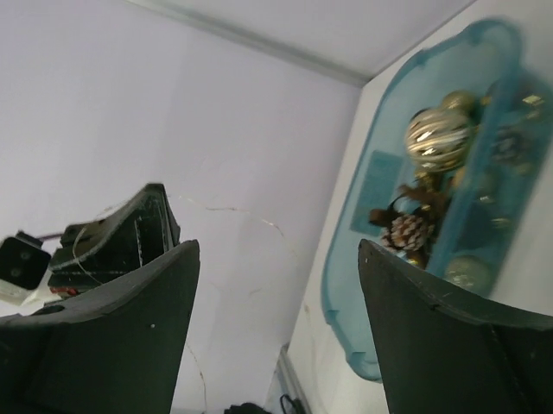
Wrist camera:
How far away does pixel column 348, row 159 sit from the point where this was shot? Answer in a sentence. That's 81.8cm.
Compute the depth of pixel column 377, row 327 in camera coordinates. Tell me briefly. 12.3cm.
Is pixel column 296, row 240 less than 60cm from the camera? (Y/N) N
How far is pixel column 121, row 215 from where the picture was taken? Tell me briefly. 26.8cm or so.
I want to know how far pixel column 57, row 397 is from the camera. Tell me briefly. Estimated at 6.1cm.
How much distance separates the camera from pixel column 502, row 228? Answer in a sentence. I'd say 30.9cm.
